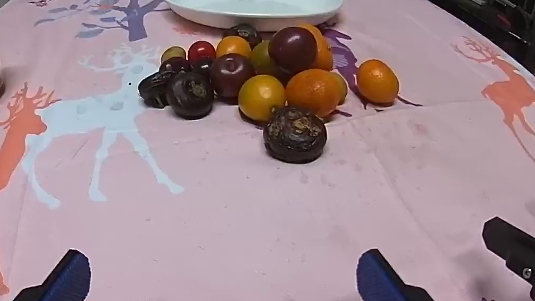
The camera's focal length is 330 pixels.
**Question:** distance camera the dark round fruit seen at 293,135
A rough figure will do.
**Answer:** 0.21 meters

**Question:** distance camera the white oval dish seen at 264,0
A rough figure will do.
**Answer:** 0.47 meters

**Question:** Give me the width of the dark round fruit seen at 293,135, please. A rough figure will do.
**Answer:** 0.04 meters

